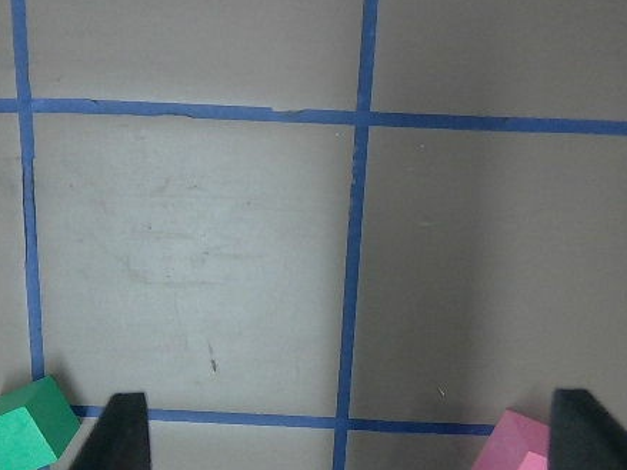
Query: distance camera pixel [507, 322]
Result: Approx. 50.4 cm
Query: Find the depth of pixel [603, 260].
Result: Approx. 49.3 cm
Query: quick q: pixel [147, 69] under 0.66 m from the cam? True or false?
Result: True
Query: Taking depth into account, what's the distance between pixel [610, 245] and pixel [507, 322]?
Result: Approx. 9.2 cm
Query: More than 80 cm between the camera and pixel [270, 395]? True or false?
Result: False
